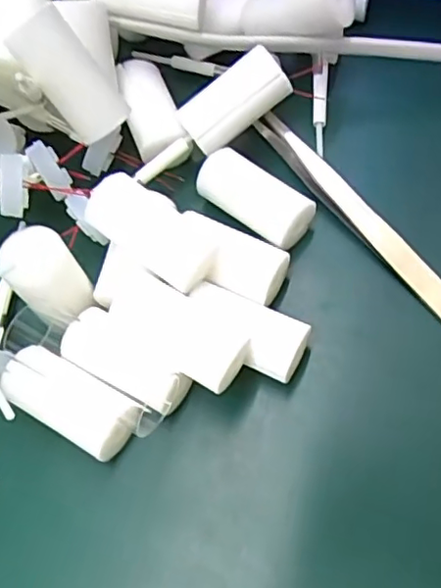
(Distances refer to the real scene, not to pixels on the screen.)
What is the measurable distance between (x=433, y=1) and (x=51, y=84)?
0.558ft

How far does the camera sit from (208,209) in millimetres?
225

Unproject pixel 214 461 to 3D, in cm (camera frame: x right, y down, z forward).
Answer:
(-0.2, 5.4, 19.6)

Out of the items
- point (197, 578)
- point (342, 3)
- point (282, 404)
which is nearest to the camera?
point (197, 578)

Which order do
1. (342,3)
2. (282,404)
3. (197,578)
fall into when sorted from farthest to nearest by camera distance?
(342,3)
(282,404)
(197,578)

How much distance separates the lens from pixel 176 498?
0.631 feet

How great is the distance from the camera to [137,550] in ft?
0.611

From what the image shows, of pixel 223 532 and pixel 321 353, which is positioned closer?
pixel 223 532

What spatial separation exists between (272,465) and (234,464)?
0.012 m

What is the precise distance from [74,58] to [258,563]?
16.8 cm

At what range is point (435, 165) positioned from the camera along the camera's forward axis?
27.2 centimetres

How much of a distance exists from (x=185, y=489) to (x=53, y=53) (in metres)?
0.143

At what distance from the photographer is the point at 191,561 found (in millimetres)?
183

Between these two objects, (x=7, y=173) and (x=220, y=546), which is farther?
(x=7, y=173)

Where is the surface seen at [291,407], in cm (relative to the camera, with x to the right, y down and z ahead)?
(2.4, 3.8, 20.2)

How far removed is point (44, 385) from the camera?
0.649ft

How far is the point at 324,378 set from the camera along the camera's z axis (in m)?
0.206

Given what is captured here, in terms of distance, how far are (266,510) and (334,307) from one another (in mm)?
73

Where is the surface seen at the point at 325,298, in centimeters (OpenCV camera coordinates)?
(3.7, 0.2, 21.5)

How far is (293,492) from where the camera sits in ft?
0.635

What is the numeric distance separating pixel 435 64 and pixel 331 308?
0.358 ft

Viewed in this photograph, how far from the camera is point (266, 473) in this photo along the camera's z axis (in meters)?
0.195

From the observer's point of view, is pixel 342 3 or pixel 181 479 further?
pixel 342 3
